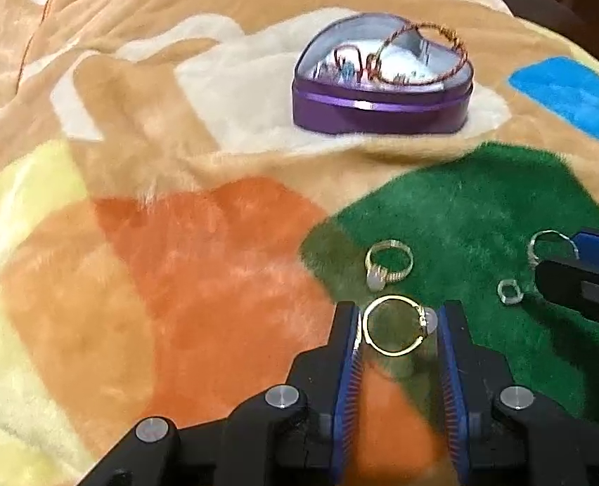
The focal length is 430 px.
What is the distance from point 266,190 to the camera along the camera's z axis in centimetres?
19.7

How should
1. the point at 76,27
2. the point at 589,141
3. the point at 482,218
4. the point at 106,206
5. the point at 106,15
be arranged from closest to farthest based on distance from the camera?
the point at 106,206 < the point at 482,218 < the point at 589,141 < the point at 106,15 < the point at 76,27

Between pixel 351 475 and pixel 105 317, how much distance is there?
86 mm

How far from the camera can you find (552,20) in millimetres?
1536

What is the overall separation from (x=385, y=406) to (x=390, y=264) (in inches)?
2.49

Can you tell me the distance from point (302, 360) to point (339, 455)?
2.9 cm

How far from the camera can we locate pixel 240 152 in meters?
0.216

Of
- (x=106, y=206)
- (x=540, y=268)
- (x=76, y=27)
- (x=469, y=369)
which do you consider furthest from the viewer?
(x=76, y=27)

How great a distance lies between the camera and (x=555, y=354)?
0.142 m

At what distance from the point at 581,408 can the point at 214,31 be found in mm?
307

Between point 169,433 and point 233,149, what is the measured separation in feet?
0.543

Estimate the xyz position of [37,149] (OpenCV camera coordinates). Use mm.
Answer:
(-125, -39, 171)

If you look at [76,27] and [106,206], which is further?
[76,27]

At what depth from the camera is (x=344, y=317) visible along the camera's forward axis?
0.377 ft

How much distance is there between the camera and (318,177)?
202 mm

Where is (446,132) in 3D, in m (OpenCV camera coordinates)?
(0.079, -0.061, 0.222)

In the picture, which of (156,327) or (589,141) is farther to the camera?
(589,141)

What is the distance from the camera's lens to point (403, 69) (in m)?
0.239

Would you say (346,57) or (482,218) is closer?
(482,218)

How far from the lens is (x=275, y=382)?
122 millimetres

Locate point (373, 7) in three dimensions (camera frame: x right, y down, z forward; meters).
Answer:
(0.051, -0.185, 0.302)

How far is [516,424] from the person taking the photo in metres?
0.067

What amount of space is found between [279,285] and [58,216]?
0.311 feet
